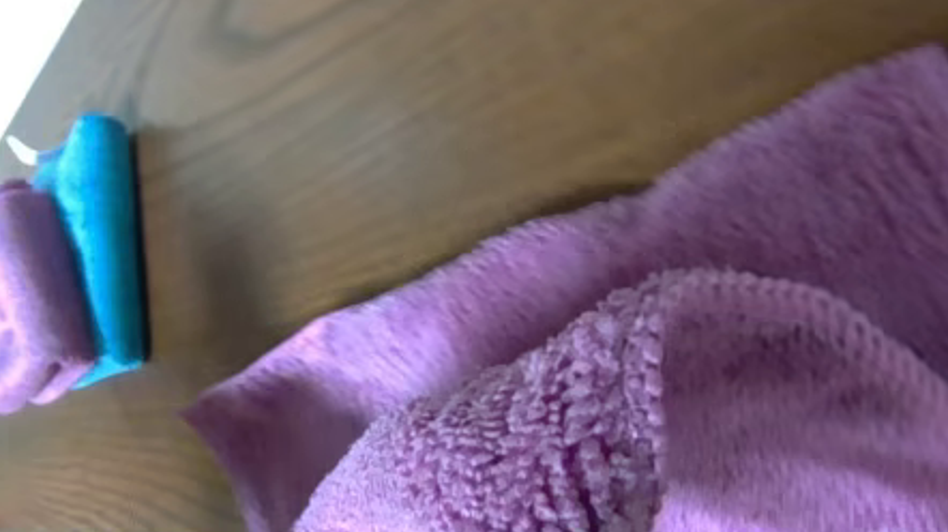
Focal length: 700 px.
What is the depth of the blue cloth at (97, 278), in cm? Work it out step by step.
True size: about 14.0 cm
Edge pixels: (76, 122), (111, 373)
Apparent size = sqrt((111 - 76)^2 + (373 - 122)^2) = 253 px
Distance from the camera = focal length * true size / apparent size = 700 * 14.0 / 253 = 38.7 cm
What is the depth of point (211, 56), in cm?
31.9
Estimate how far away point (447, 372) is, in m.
0.208
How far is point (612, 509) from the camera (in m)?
0.084
